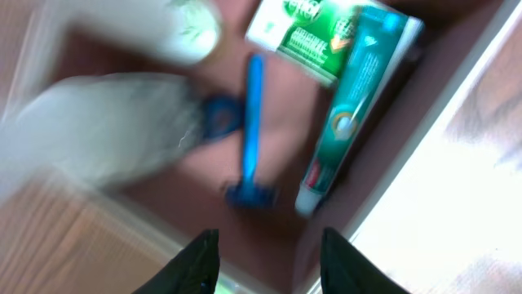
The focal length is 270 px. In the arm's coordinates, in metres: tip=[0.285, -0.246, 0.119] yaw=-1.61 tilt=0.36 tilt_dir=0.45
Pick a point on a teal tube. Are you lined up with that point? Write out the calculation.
Teal tube: at (381, 25)
Spot straight below the gripper: (289, 167)
Error right in the picture ≈ 0.061 m
Error up in the picture ≈ 0.103 m
Picture right, in the arm's axes = (cos(yaw), sin(yaw)) = (cos(-1.61), sin(-1.61)) = (-0.039, -0.999)
Picture up, in the arm's axes = (-sin(yaw), cos(yaw)) = (0.999, -0.039)
Move = error right × picture right + error up × picture up = 0.061 × (-0.039, -0.999) + 0.103 × (0.999, -0.039) = (0.101, -0.065) m
Goal = tip + move = (0.285, -0.246) + (0.101, -0.065) = (0.386, -0.311) m
Distance to move = √(0.101² + (-0.065)²) = 0.120 m
Lined up (within 0.02 m)? 0.120 ≥ 0.02, so no
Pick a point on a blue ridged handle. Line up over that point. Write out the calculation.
Blue ridged handle: at (256, 66)
Spot straight below the gripper: (289, 167)
Error right in the picture ≈ -0.027 m
Error up in the picture ≈ 0.081 m
Picture right, in the arm's axes = (cos(yaw), sin(yaw)) = (cos(-1.61), sin(-1.61)) = (-0.039, -0.999)
Picture up, in the arm's axes = (-sin(yaw), cos(yaw)) = (0.999, -0.039)
Move = error right × picture right + error up × picture up = -0.027 × (-0.039, -0.999) + 0.081 × (0.999, -0.039) = (0.082, 0.024) m
Goal = tip + move = (0.285, -0.246) + (0.082, 0.024) = (0.367, -0.222) m
Distance to move = √(0.082² + 0.024²) = 0.085 m
Lined up already (within 0.02 m)? 0.085 ≥ 0.02, so no
